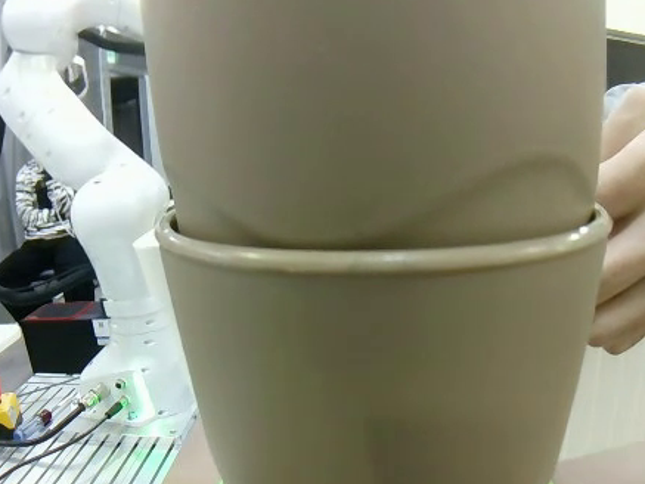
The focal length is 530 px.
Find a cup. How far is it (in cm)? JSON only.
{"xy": [384, 391], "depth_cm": 7.0}
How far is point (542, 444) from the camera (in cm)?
8.4
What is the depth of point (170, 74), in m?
0.064
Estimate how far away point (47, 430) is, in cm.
78.1
